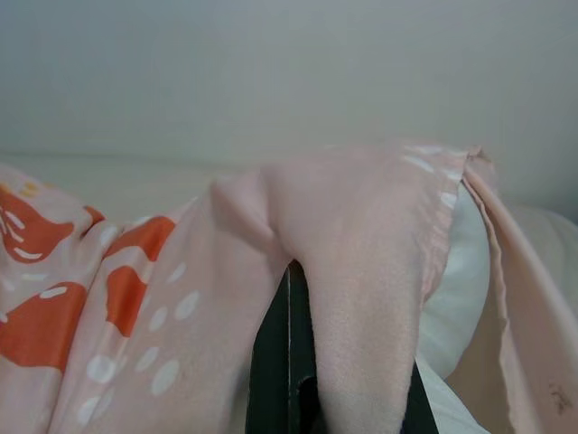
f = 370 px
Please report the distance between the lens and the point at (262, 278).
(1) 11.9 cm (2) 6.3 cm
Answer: 1
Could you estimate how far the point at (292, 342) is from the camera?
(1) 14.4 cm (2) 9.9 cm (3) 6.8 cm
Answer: 3
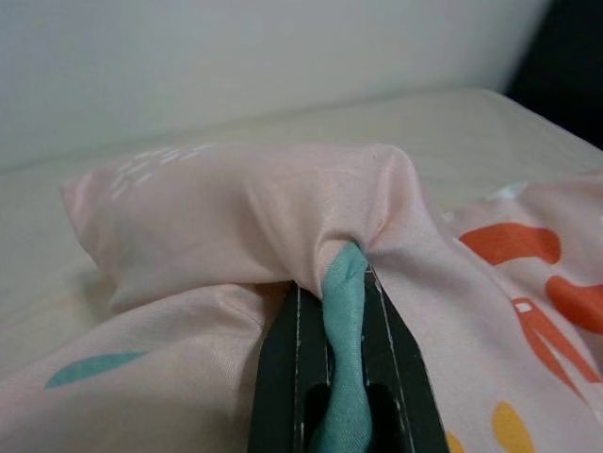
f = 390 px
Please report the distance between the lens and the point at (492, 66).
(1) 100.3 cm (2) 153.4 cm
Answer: 1
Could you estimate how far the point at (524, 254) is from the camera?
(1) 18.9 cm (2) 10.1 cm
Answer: 1
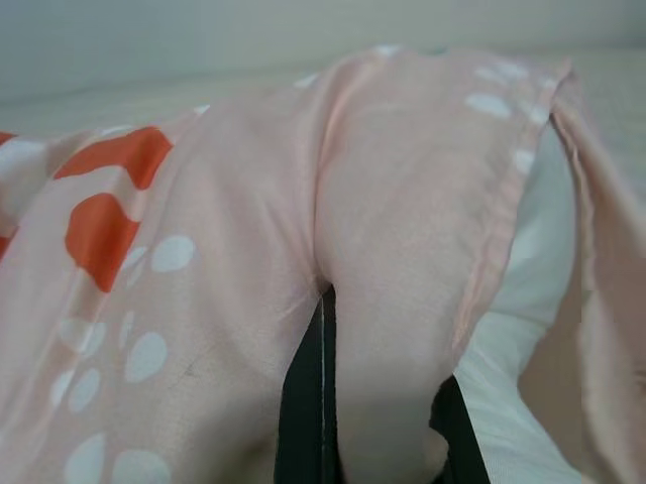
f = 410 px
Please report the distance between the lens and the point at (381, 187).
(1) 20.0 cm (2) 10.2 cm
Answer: 2
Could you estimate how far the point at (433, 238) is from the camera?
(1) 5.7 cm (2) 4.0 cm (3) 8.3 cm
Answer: 3
